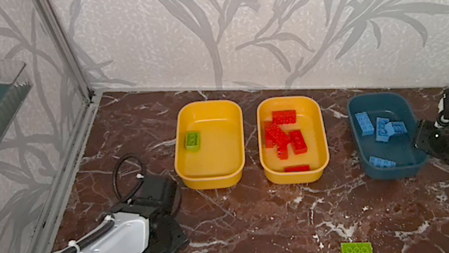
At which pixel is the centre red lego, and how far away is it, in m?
(271, 130), 1.072 m
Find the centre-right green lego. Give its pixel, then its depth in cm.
(350, 251), 90.8 cm
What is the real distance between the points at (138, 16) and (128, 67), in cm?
18.0
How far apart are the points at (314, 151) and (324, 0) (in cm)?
37.4
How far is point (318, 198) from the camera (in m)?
1.01
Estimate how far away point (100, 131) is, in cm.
114.7
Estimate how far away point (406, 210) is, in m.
0.99
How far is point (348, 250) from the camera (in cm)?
90.8
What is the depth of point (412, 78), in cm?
125.1
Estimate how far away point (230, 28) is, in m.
1.11
